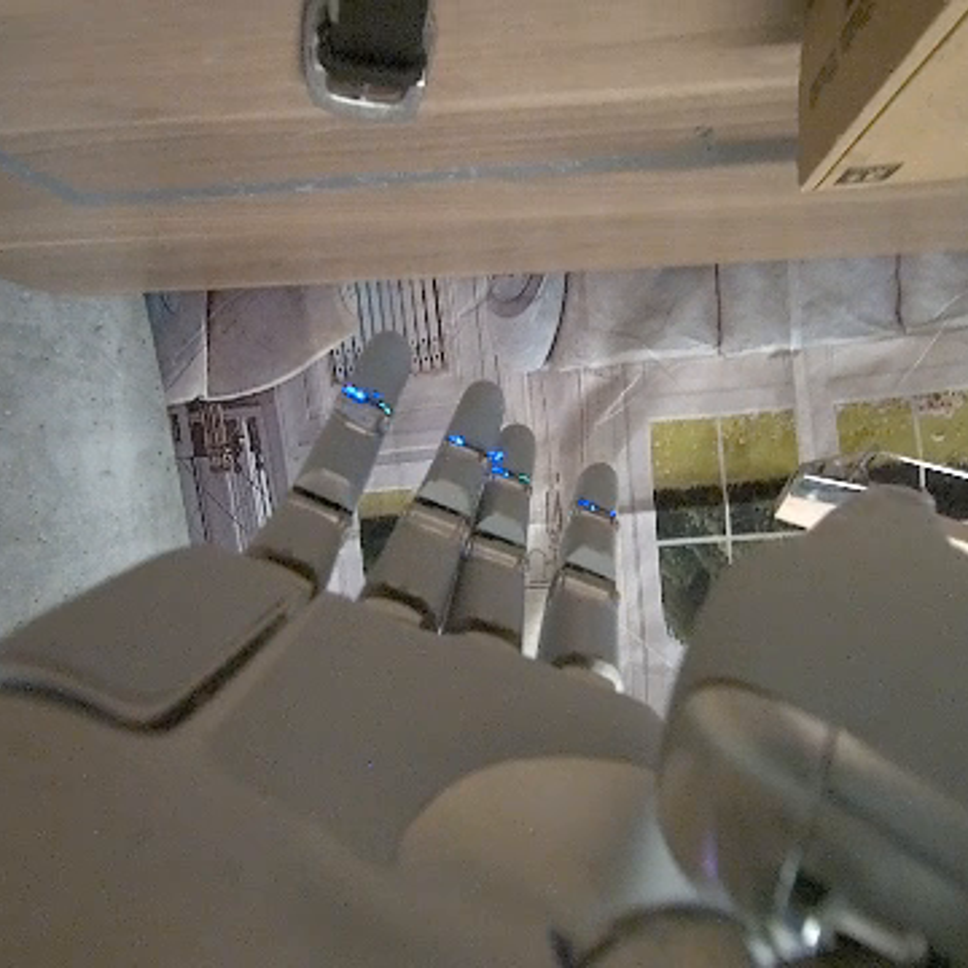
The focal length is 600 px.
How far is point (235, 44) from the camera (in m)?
0.259
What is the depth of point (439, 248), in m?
0.547
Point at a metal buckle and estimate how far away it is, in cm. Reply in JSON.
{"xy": [356, 98], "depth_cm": 28.3}
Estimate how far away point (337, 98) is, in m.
0.282
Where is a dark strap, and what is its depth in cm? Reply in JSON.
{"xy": [375, 41], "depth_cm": 23.9}
